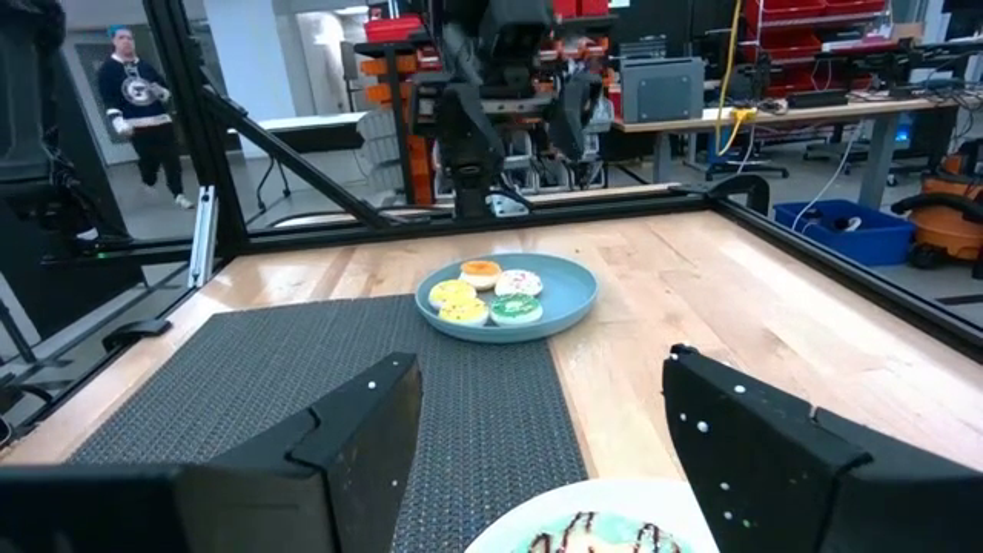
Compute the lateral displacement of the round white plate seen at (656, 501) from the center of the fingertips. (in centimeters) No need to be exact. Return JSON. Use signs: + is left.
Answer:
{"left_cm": -7}
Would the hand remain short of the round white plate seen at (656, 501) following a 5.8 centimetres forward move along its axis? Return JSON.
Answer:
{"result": true}
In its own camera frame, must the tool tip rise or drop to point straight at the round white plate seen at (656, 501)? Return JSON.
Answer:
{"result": "down"}
